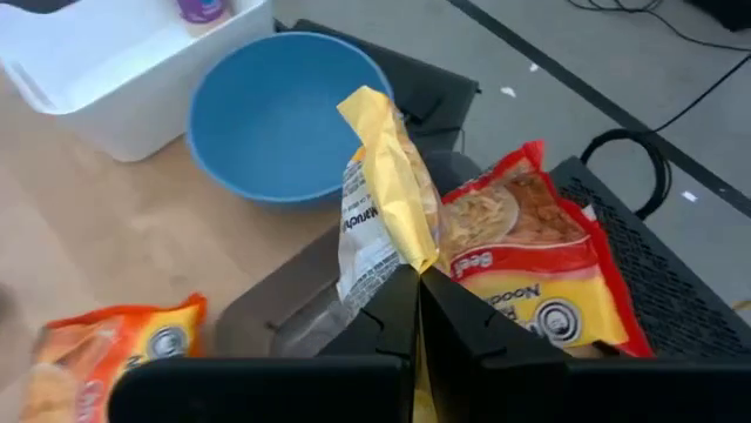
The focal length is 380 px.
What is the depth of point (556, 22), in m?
1.650
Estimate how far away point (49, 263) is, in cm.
29.9
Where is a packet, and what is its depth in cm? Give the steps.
Pixel: (92, 346)
Edges: (29, 376), (197, 350)
Size in pixels = sqrt((197 - 29)**2 + (376 - 350)**2) = 170 px
Real size ~ 10.2 cm
Depth = focal length * real size / size in pixels = 380 * 10.2 / 170 = 22.8 cm
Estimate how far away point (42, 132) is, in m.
0.346
